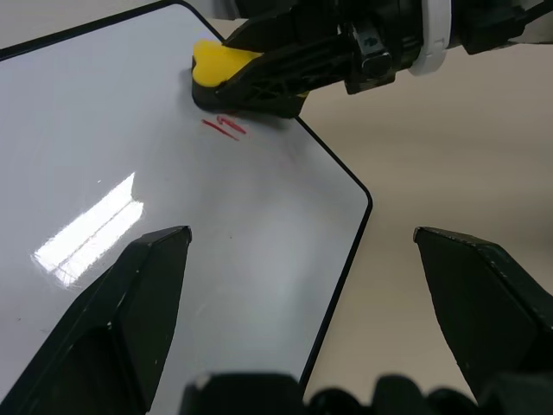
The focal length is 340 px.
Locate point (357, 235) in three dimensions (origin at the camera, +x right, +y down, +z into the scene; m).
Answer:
(0.060, 0.020, 0.254)

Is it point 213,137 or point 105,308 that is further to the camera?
point 213,137

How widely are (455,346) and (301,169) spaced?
0.172 metres

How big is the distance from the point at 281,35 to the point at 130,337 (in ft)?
0.616

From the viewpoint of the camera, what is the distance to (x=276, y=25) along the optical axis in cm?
19.4

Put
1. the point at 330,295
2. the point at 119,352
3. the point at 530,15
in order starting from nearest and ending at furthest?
the point at 119,352
the point at 530,15
the point at 330,295

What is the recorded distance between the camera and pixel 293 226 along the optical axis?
221 millimetres

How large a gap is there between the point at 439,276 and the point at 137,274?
0.248 ft

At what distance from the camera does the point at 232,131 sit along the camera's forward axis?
0.215m

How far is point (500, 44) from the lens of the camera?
16.3cm

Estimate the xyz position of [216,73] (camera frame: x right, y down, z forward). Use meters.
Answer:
(-0.033, -0.074, 0.186)

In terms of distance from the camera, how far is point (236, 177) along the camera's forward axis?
0.683 ft

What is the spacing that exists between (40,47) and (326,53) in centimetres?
13.9

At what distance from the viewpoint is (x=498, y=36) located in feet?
0.521

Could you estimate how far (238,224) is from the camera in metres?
0.199

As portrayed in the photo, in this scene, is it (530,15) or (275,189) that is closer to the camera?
(530,15)

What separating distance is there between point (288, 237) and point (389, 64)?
0.112 meters

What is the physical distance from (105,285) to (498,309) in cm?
7.8

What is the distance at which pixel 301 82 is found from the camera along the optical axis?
0.184m

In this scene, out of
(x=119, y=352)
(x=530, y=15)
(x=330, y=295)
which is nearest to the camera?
(x=119, y=352)

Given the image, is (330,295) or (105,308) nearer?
(105,308)

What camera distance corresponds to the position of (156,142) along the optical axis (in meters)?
0.188

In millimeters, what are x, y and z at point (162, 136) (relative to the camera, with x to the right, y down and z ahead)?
(-64, -41, 191)
